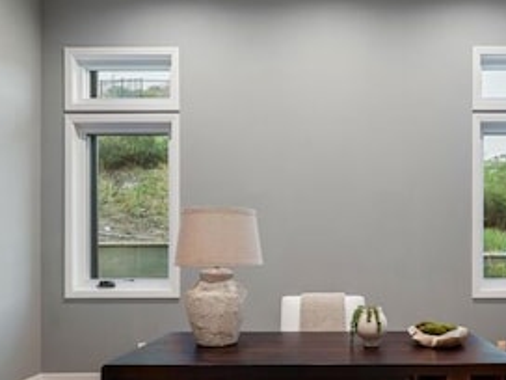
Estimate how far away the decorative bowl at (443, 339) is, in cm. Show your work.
Edge pixels: (407, 333), (469, 333)
Real size ≈ 26.0 cm
Apparent size = 469 - 407 = 62 px
Focal length ≈ 530 px
Distance from the camera = focal length · real size / apparent size = 530 · 26.0 / 62 = 222.3 cm
